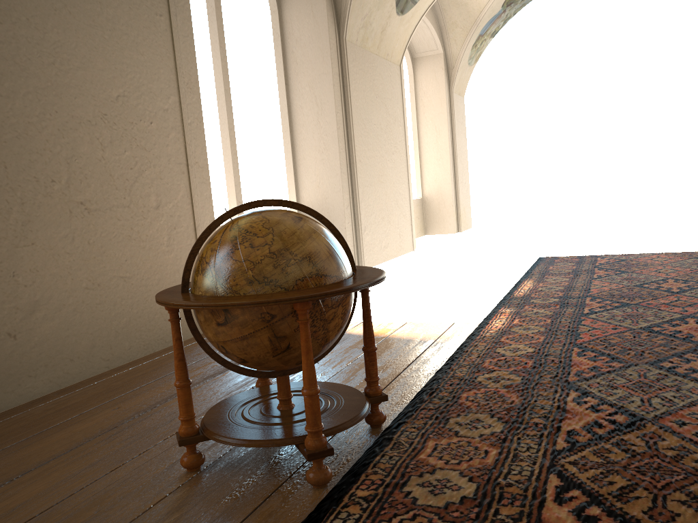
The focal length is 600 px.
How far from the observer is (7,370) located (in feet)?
15.5

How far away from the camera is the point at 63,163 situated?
5.24 meters

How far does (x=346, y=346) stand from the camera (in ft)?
18.9

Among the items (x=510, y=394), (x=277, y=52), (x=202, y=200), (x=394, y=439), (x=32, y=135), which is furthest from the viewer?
(x=277, y=52)

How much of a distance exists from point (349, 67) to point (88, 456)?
8912 millimetres

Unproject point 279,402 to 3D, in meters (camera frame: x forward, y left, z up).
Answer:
(3.49, 0.40, -0.74)

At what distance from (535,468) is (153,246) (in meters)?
4.55

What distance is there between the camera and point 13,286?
4.78 m

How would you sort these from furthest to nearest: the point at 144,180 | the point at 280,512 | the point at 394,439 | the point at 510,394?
1. the point at 144,180
2. the point at 510,394
3. the point at 394,439
4. the point at 280,512

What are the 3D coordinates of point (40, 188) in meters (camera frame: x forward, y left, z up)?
(5.02, 2.56, 0.70)

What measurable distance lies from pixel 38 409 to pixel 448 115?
15.2m

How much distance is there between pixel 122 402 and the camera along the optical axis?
4.63 metres

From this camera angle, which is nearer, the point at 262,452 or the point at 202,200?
the point at 262,452

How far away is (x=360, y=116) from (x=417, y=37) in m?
6.95

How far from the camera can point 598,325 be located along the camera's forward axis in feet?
18.5

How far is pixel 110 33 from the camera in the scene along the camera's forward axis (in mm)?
5759

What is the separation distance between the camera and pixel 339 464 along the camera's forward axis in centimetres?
324

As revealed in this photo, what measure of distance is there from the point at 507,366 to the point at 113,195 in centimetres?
391

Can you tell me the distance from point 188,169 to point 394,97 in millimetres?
7470

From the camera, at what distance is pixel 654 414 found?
11.4 ft

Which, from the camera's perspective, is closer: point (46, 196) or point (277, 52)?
point (46, 196)

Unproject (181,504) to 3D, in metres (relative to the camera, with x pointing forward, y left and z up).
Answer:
(2.95, 0.82, -1.13)
